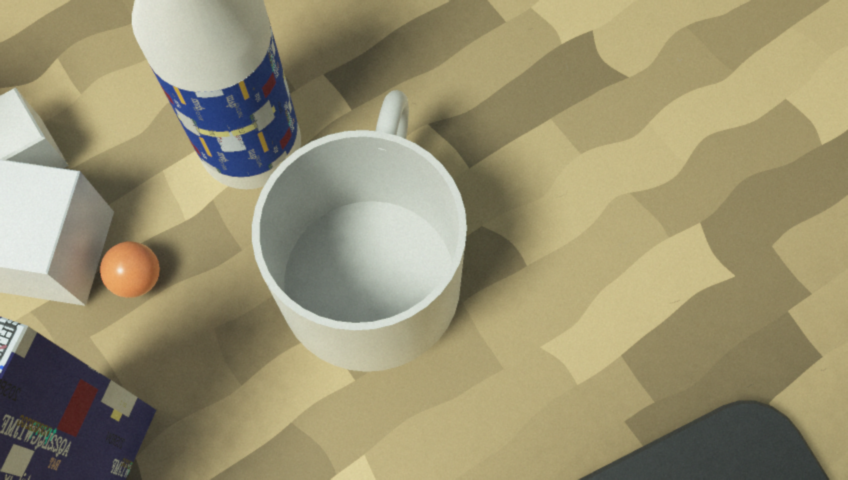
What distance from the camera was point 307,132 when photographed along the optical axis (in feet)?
1.608

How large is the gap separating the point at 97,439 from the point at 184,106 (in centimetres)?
14.5

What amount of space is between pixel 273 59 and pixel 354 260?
111mm

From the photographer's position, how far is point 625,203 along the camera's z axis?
47.5 cm

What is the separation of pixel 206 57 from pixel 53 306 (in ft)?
0.558

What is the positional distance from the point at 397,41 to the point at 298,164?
136 millimetres

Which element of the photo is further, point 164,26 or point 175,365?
point 175,365

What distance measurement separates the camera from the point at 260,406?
439 mm

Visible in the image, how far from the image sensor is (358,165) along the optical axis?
1.414ft

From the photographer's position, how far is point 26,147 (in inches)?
17.75

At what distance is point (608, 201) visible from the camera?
1.561ft

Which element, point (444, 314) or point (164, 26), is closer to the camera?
point (164, 26)

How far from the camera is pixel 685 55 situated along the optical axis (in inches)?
19.93

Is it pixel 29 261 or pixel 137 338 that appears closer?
pixel 29 261

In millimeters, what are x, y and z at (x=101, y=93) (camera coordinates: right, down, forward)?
(-174, -79, 499)

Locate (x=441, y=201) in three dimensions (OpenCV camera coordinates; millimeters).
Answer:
(8, -18, 423)

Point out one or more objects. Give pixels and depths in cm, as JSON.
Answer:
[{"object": "ball", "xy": [129, 269], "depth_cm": 43.6}]

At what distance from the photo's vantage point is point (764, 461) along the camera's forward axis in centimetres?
42.0
